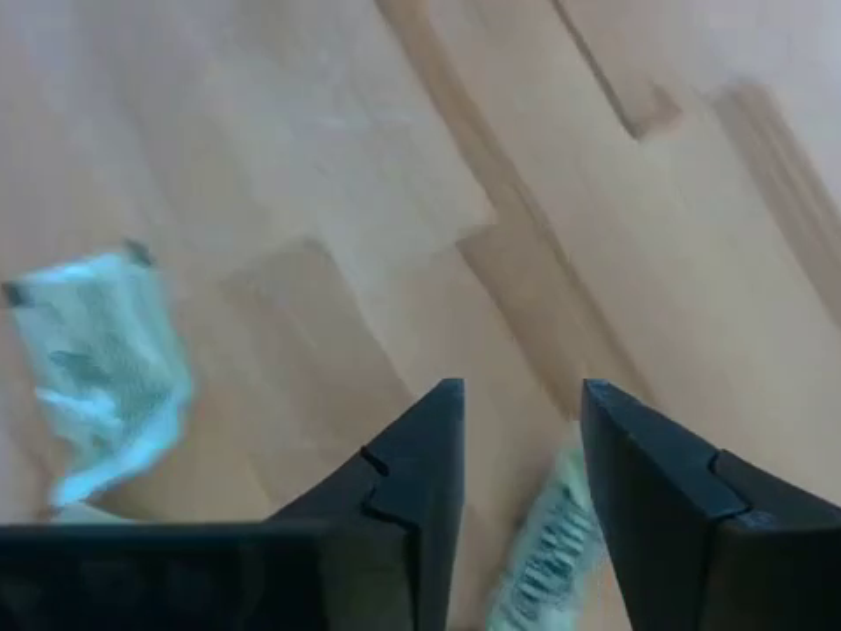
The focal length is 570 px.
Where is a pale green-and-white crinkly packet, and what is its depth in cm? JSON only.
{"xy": [106, 353], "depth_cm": 14.2}
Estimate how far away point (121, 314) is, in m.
0.143
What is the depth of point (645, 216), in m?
0.156
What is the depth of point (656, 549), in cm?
7.3
